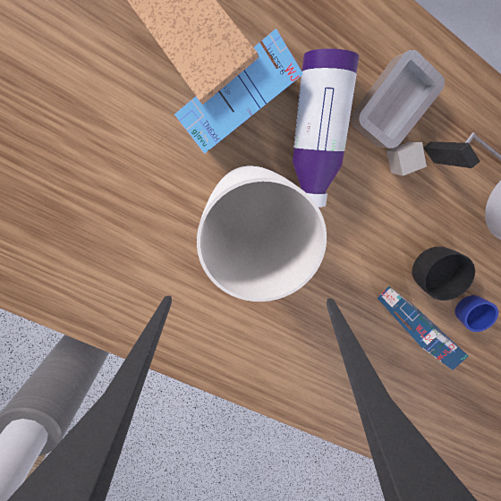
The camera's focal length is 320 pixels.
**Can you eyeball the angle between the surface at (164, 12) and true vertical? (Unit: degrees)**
61 deg

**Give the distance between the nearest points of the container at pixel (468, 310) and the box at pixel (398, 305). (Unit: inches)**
2.3in

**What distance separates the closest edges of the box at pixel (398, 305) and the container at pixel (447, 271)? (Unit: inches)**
0.9in

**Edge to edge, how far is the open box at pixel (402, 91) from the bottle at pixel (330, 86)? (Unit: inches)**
0.5in

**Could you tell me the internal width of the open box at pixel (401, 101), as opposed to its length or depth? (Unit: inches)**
1.5in

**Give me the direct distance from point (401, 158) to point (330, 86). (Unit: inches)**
4.4in

